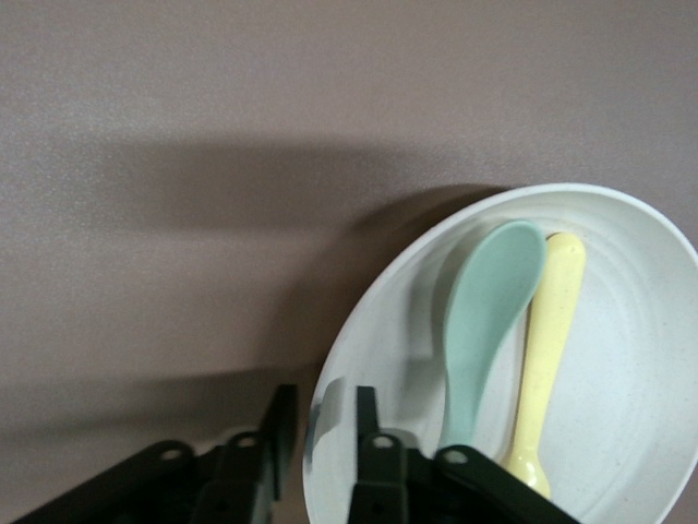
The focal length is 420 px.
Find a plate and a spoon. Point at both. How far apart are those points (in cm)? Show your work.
Plate: at (618, 444), depth ≈ 21.5 cm
Spoon: at (497, 278), depth ≈ 16.7 cm
Difference in the image plane ≈ 11.8 cm
Depth difference = 21.5 − 16.7 = 4.8 cm
Distance = √(difference in the image plane² + depth difference²) = √(11.8² + 4.8²) = 12.7 cm
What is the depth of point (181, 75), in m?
0.137
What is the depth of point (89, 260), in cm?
13.9
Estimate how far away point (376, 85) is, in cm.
15.5
